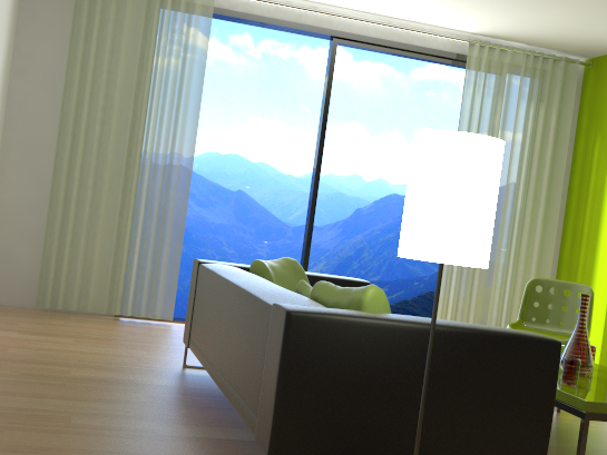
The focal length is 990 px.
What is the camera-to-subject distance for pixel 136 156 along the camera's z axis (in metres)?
7.52

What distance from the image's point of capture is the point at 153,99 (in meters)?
7.54

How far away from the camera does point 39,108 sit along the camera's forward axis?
24.6ft

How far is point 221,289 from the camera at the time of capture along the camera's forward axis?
4.60 meters

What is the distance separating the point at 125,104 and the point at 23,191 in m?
1.00

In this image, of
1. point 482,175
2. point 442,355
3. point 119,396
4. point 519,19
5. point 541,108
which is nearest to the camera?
point 482,175

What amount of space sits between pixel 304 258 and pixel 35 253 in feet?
6.83

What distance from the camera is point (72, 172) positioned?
745 cm

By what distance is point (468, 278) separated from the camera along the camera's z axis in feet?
26.8

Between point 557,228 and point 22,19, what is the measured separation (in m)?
4.67

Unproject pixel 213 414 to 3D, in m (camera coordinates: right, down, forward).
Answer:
(-0.40, 0.84, 4.47)

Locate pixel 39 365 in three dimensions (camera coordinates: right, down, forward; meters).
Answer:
(-1.36, 0.71, 5.17)

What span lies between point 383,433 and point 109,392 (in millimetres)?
1831

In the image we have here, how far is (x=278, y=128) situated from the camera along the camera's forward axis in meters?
14.2

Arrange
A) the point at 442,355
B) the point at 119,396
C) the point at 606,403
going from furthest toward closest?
1. the point at 119,396
2. the point at 606,403
3. the point at 442,355

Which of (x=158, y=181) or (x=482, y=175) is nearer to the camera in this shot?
(x=482, y=175)

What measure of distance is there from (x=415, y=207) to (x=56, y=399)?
7.08 ft

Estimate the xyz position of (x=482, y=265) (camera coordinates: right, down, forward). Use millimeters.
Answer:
(544, 115, 2966)

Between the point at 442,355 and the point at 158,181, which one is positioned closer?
the point at 442,355

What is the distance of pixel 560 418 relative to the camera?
18.1 feet

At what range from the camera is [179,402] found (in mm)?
4655

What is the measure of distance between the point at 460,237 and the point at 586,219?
554cm

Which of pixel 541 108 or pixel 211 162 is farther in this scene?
pixel 211 162
